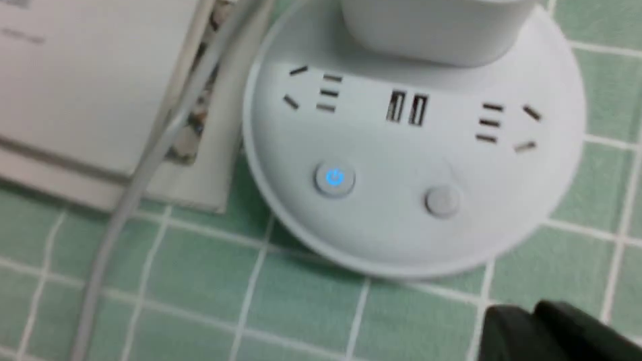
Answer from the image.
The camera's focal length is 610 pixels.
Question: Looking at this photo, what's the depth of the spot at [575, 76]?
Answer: 240 mm

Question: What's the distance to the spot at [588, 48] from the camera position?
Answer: 269 mm

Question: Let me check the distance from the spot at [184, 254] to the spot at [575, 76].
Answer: 177 mm

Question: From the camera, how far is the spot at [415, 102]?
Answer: 241 mm

